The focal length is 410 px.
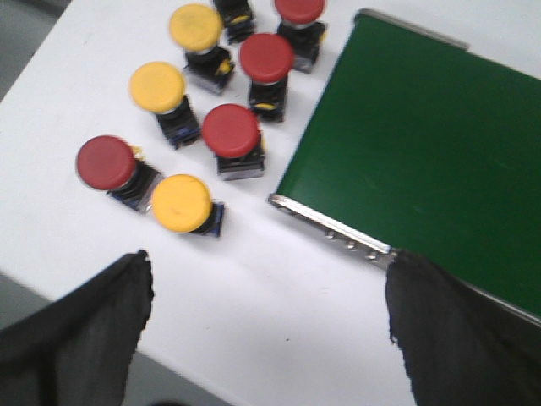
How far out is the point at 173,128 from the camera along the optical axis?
0.313 metres

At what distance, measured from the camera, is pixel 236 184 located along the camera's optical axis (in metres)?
0.339

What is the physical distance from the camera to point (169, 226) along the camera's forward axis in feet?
0.844

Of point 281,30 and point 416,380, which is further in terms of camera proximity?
point 281,30

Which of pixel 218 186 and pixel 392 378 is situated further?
pixel 218 186

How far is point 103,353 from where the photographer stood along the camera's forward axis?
0.294ft

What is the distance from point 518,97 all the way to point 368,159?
0.109 metres

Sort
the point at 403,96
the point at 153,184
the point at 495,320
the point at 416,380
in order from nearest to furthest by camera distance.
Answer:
1. the point at 495,320
2. the point at 416,380
3. the point at 403,96
4. the point at 153,184

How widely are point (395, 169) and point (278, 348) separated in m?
0.155

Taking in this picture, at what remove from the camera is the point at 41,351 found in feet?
0.218

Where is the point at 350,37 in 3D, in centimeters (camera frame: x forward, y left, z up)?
(29.5, -5.6, 10.4)

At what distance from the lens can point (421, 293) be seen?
103 mm

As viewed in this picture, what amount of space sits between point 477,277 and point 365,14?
190 mm

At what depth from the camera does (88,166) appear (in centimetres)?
26.7

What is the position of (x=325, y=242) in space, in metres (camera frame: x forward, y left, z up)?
(0.326, -0.043, -0.046)

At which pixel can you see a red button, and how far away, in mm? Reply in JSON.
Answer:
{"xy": [106, 162], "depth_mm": 267}

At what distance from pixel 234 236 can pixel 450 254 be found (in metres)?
0.158

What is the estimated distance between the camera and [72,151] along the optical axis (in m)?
0.351
